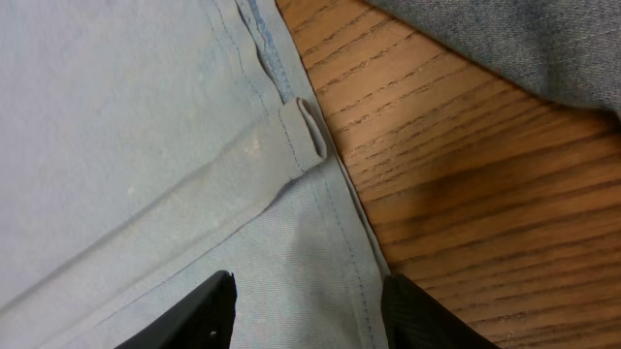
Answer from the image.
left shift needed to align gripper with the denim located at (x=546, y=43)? no
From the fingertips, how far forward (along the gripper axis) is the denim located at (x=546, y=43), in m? That'd be 0.034 m.
